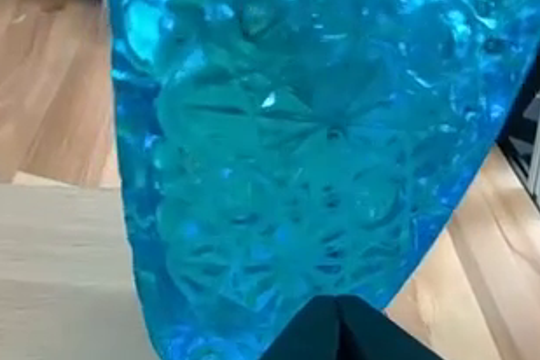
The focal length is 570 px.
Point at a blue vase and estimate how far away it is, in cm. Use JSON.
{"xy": [329, 23], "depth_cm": 7.7}
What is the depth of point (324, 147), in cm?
9.0
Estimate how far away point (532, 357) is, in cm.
26.7
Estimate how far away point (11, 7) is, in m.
0.319
